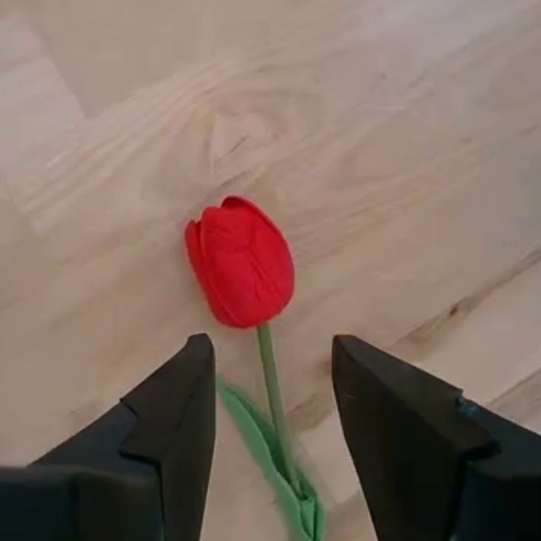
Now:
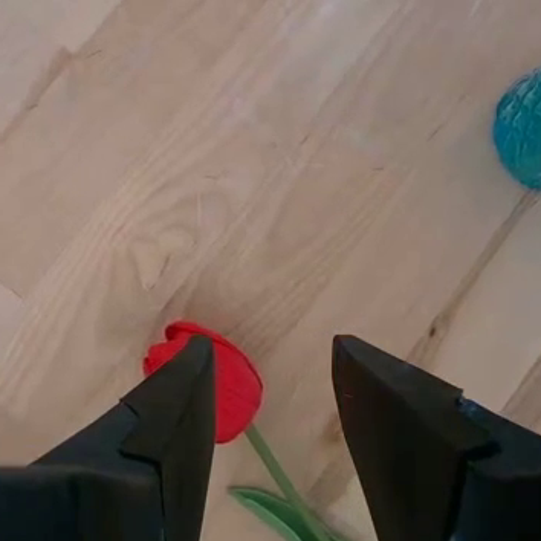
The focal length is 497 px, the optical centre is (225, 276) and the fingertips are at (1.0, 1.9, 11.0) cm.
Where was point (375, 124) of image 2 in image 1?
[481, 97]
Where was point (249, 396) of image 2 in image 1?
[283, 289]
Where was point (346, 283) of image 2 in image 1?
[396, 234]
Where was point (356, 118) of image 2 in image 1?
[469, 84]
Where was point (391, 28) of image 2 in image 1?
out of view
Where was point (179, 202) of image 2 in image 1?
[275, 90]
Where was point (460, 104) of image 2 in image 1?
out of view
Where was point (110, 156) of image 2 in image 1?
[228, 16]
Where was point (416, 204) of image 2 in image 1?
[486, 187]
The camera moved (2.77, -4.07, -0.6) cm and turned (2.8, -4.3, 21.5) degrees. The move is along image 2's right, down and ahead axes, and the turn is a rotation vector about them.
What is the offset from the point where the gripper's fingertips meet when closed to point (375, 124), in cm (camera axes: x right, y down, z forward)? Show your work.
Match in image 1: (481, 97)
Lens distortion: small
Corrected for the turn = (481, 97) rotated by (-2.8, 4.3, -21.5) degrees = (441, 29)
Shift in y = 29 − 124 = -95 px
Pixels from centre = 29 − 276 = -247 px
Depth = (focal length × move down − pixels from centre × move ahead) / shift = (497 × (-4.07) − (-247) × (-0.6)) / (-95) = (-2022.79 − 148.2) / (-95) = -2170.99 / (-95) = 22.9 cm
Right of the camera = (x − centre x) × depth / focal length = (375 − 225) × 22.9 / 497 = 6.9 cm
Down from the camera = (y − centre y) × depth / focal length = (124 − 276) × 22.9 / 497 = -7.0 cm
From the fingertips = (right, down, depth) − fingertips = (6.9, -7.0, 22.9) − (1.0, 1.9, 11.0) = (5.9, -8.9, 11.9) cm
Between the fingers? no
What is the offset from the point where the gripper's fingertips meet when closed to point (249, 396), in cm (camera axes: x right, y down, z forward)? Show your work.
Match in image 1: (283, 289)
Lens distortion: small
Corrected for the turn = (283, 289) rotated by (-2.8, 4.3, -21.5) degrees = (326, 284)
Shift in y = 284 − 396 = -112 px
Pixels from centre = 284 − 276 = 8 px
Depth = (focal length × move down − pixels from centre × move ahead) / shift = (497 × (-4.07) − 8 × (-0.6)) / (-112) = (-2022.79 − (-4.8)) / (-112) = -2017.99 / (-112) = 18.0 cm
Right of the camera = (x − centre x) × depth / focal length = (249 − 225) × 18.0 / 497 = 0.9 cm
Down from the camera = (y − centre y) × depth / focal length = (396 − 276) × 18.0 / 497 = 4.3 cm
From the fingertips = (right, down, depth) − fingertips = (0.9, 4.3, 18.0) − (1.0, 1.9, 11.0) = (-0.1, 2.4, 7.0) cm
Between the fingers? no
